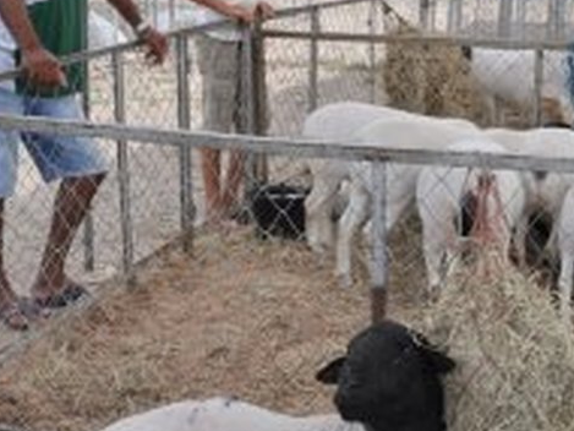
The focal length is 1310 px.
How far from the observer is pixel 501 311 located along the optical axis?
382 cm

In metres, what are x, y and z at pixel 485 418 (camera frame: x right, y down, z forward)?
(0.57, 0.58, 3.72)

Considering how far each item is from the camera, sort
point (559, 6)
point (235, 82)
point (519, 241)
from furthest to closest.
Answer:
point (559, 6) → point (235, 82) → point (519, 241)

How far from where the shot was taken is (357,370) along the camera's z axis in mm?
3623

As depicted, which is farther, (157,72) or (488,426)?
(157,72)

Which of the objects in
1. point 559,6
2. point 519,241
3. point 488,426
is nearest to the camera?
point 488,426

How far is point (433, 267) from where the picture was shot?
6.29 meters

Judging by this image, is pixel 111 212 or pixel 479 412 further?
pixel 111 212

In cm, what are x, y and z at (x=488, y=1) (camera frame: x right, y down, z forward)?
(228, -241, 1481)

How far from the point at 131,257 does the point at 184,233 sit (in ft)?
2.37

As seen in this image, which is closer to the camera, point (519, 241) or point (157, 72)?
point (519, 241)

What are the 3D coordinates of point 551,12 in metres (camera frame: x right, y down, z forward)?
(2.76, -2.12, 13.66)

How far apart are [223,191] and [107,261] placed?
97cm

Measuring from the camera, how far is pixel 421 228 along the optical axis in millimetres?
7562

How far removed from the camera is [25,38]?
18.5ft

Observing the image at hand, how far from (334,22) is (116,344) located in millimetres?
14727

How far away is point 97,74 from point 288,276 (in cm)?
681

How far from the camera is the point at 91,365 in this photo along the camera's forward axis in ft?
18.5

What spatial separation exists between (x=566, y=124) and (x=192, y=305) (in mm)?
4561

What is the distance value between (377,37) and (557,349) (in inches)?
195

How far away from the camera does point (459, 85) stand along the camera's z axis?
10.6m

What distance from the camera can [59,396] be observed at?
5301mm

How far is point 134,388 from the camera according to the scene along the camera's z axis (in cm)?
537
